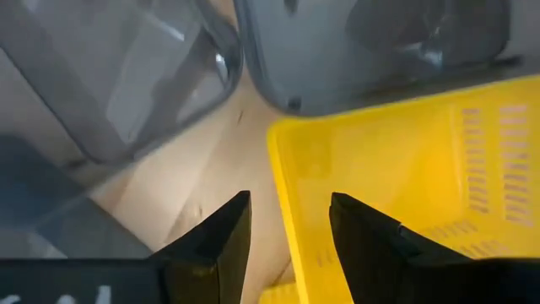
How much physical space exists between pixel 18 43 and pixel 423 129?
0.285 meters

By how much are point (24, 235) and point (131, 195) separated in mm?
84

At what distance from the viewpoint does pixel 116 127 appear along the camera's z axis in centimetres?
18.9

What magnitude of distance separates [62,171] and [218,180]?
0.110 metres

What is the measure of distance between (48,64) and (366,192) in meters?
0.240

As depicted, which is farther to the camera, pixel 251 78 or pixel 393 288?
pixel 251 78

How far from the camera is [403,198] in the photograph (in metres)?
0.209

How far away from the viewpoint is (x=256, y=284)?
21.4 centimetres

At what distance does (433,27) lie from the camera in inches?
7.46

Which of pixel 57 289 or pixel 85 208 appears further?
pixel 85 208

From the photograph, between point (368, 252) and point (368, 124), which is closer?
point (368, 252)

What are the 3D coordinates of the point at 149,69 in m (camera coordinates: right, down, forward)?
(-0.080, -0.057, 0.184)

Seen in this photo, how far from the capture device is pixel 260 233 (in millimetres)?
207

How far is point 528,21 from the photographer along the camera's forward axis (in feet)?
0.631

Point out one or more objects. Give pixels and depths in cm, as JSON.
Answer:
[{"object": "yellow basket", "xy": [405, 169], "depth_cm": 20.5}]

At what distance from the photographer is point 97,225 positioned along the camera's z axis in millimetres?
199

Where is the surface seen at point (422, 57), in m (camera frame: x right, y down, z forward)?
(0.110, -0.069, 0.192)

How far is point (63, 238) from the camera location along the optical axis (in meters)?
0.200
